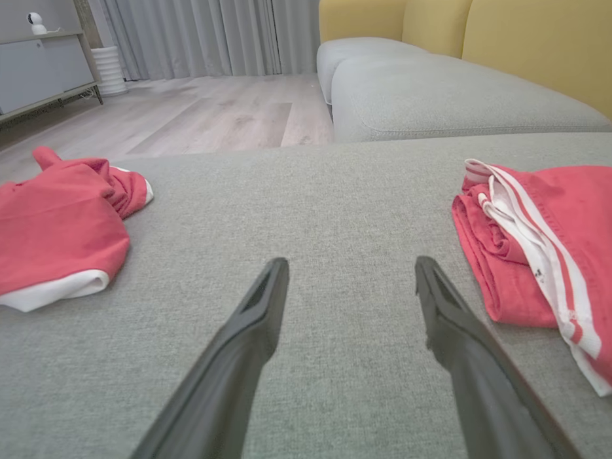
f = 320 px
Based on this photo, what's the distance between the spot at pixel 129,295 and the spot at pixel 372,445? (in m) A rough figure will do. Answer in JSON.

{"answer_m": 0.17}

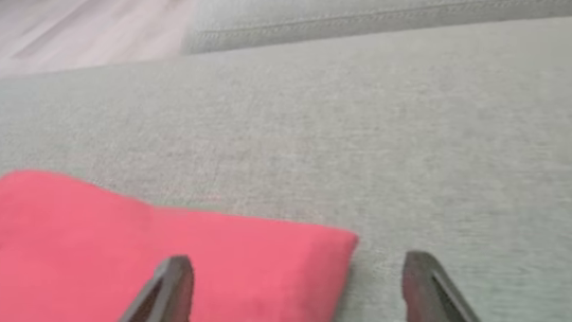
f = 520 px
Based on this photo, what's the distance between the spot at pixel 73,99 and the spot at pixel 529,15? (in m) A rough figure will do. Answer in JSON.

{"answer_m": 0.40}

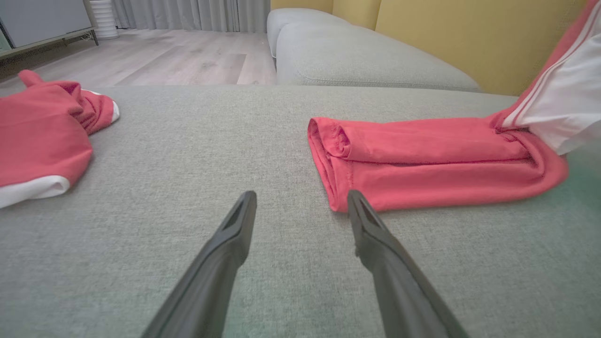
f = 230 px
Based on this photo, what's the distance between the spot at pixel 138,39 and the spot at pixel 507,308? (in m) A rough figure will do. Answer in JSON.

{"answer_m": 3.31}

